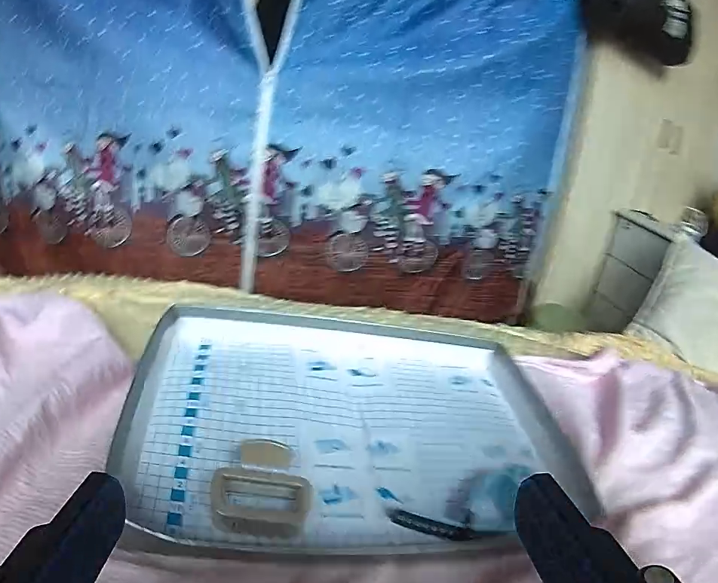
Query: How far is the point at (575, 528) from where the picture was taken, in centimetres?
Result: It's 7.7 cm away.
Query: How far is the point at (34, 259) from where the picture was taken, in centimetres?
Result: It's 94.6 cm away.
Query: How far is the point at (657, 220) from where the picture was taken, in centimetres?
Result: It's 123.0 cm away.
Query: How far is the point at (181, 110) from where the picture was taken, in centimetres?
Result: It's 88.9 cm away.
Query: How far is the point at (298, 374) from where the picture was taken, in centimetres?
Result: It's 41.1 cm away.
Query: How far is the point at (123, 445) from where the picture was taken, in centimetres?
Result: It's 26.5 cm away.
